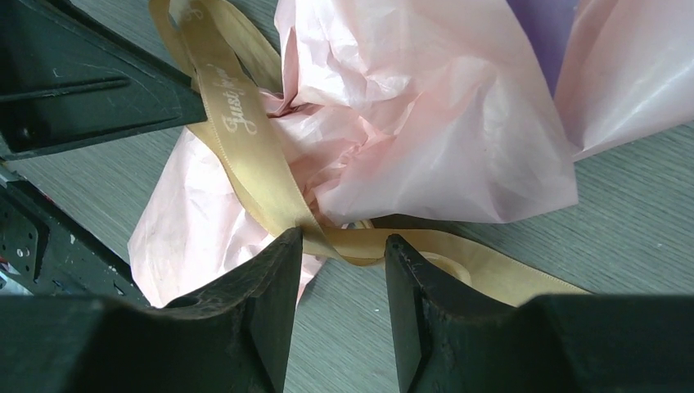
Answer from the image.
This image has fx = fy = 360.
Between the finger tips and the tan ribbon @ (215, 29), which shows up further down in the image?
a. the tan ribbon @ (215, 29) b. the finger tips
b
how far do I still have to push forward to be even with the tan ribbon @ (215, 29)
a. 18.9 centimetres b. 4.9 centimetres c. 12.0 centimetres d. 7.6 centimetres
c
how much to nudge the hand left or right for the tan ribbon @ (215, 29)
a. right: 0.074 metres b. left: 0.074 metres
b
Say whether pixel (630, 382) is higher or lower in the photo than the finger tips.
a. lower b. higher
a
